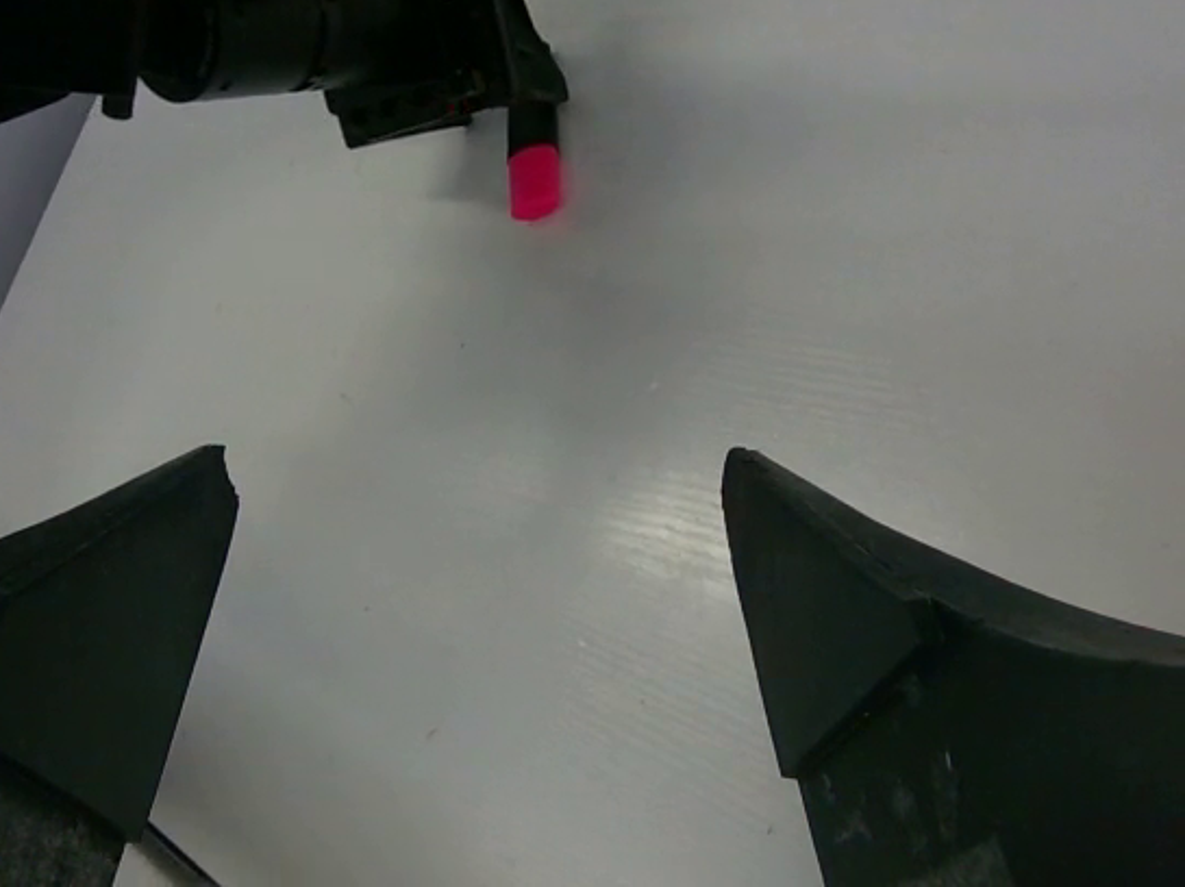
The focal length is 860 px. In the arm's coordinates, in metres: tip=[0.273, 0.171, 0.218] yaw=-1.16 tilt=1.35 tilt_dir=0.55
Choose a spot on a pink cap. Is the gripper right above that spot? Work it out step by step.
Pink cap: pixel (535, 170)
Going straight down, the gripper lands at: (804, 613)
Gap right in the picture ≈ -0.095 m
Gap up in the picture ≈ 0.216 m
Picture right, in the arm's axes = (cos(yaw), sin(yaw)) = (cos(-1.16), sin(-1.16)) = (0.399, -0.917)
Picture up, in the arm's axes = (-sin(yaw), cos(yaw)) = (0.917, 0.399)
Move = gap right · picture right + gap up · picture up = -0.095 · (0.399, -0.917) + 0.216 · (0.917, 0.399) = (0.160, 0.173) m
Target = tip + move = (0.273, 0.171) + (0.160, 0.173) = (0.433, 0.344) m
Distance to move = √(0.160² + 0.173²) = 0.236 m
Lined up (within 0.02 m)? 0.236 ≥ 0.02, so no
